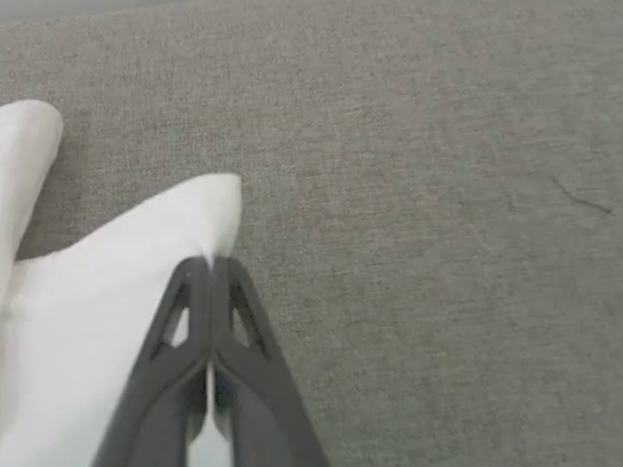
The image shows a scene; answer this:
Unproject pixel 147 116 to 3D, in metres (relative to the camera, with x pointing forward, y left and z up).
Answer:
(0.182, 0.056, 0.040)

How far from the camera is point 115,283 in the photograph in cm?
14.7

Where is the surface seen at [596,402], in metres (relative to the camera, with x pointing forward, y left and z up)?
(0.162, -0.073, -0.044)

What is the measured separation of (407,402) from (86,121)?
132 millimetres

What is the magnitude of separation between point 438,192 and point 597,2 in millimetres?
118

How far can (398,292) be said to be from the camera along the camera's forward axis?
0.165m

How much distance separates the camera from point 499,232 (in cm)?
17.7

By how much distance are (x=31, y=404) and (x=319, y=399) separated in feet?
0.243

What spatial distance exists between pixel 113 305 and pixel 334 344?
2.40 inches

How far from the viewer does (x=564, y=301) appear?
17.2 cm

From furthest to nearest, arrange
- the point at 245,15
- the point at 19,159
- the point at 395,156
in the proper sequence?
the point at 245,15 > the point at 395,156 > the point at 19,159

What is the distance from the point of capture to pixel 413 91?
0.646ft

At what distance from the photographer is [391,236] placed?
17.2cm

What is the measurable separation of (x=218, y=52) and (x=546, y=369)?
145mm

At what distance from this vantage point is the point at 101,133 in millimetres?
176

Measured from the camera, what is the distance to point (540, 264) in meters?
0.175

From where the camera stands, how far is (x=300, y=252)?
166mm

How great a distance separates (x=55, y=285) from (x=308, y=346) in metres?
0.072

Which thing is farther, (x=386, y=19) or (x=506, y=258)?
(x=386, y=19)

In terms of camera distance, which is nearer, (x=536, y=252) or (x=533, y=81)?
(x=536, y=252)

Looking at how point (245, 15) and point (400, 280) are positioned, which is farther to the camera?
point (245, 15)

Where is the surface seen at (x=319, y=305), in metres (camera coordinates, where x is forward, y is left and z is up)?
(0.160, -0.002, -0.020)

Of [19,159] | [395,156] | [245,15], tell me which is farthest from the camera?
[245,15]
